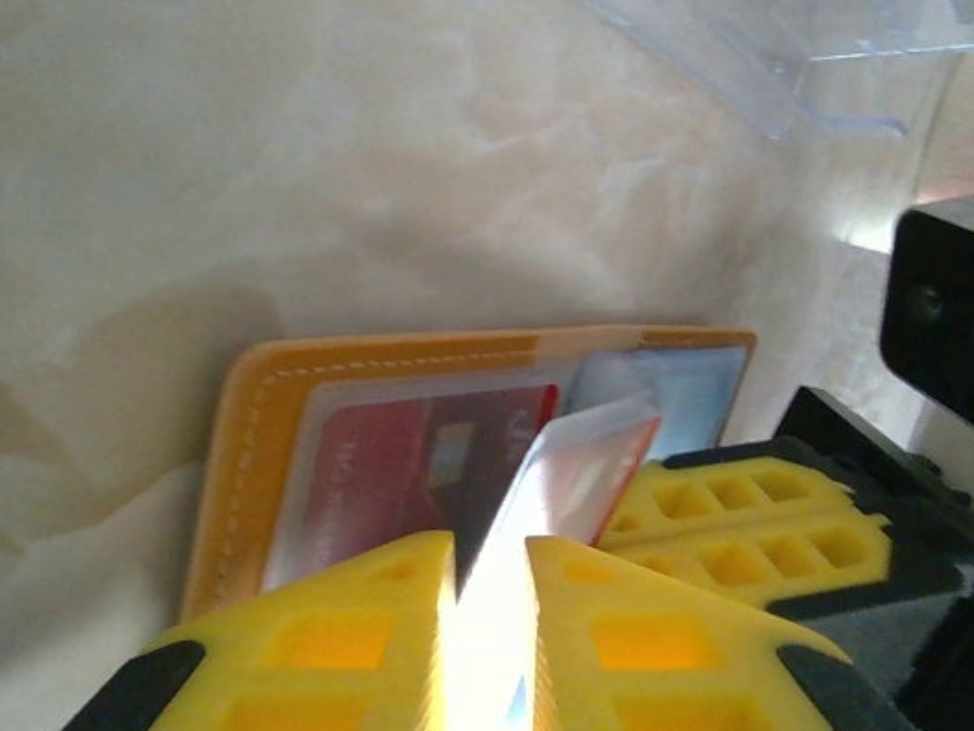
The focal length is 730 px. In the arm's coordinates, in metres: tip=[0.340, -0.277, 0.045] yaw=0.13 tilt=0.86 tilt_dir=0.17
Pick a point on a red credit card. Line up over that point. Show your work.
Red credit card: at (404, 466)
Where the gripper would land: (382, 502)
Gap right in the picture ~ 0.004 m
Gap up in the picture ~ 0.003 m
Picture right, in the arm's axes = (cos(yaw), sin(yaw)) = (cos(0.13), sin(0.13)) = (0.992, 0.130)
Picture up, in the arm's axes = (-sin(yaw), cos(yaw)) = (-0.130, 0.992)
Move = gap right * picture right + gap up * picture up = 0.004 * (0.992, 0.130) + 0.003 * (-0.130, 0.992) = (0.004, 0.003) m
Target = tip + move = (0.340, -0.277) + (0.004, 0.003) = (0.344, -0.274) m
Distance to move = sqrt(0.004**2 + 0.003**2) = 0.005 m
Lined up already (within 0.02 m)? 0.005 < 0.02, so yes
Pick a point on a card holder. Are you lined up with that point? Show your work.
Card holder: at (297, 397)
Where the gripper would land: (382, 502)
Gap right in the picture ~ -0.011 m
Gap up in the picture ~ 0.022 m
Picture right, in the arm's axes = (cos(yaw), sin(yaw)) = (cos(0.13), sin(0.13)) = (0.992, 0.130)
Picture up, in the arm's axes = (-sin(yaw), cos(yaw)) = (-0.130, 0.992)
Move = gap right * picture right + gap up * picture up = -0.011 * (0.992, 0.130) + 0.022 * (-0.130, 0.992) = (-0.014, 0.020) m
Target = tip + move = (0.340, -0.277) + (-0.014, 0.020) = (0.326, -0.257) m
Distance to move = sqrt((-0.014)**2 + 0.020**2) = 0.024 m
Lined up (within 0.02 m)? 0.024 >= 0.02, so no
